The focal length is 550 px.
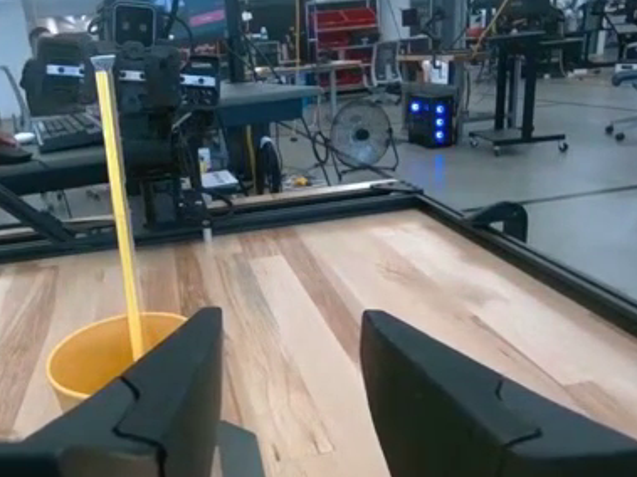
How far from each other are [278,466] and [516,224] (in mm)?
483

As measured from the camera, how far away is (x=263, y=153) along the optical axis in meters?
1.628

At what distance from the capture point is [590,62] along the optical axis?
5.610 metres

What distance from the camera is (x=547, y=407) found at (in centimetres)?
7.0

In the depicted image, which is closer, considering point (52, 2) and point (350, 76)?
point (52, 2)

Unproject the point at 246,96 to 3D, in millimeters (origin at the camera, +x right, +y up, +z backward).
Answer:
(-158, 304, -1157)

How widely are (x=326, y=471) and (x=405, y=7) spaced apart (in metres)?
5.452

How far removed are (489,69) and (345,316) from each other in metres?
5.135

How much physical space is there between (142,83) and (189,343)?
0.495 metres

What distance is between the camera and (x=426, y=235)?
71.6cm

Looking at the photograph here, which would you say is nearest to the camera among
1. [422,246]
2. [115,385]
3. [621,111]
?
[115,385]

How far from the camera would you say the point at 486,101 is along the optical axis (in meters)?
5.457

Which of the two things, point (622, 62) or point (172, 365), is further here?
point (622, 62)

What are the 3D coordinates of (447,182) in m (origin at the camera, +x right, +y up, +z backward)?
(0.906, 0.405, -4.079)

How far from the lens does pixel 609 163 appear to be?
14.359 feet

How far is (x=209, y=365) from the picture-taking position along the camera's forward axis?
0.274 feet

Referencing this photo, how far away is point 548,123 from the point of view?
5.536 meters

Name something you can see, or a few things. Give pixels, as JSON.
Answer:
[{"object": "cup", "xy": [106, 363]}]
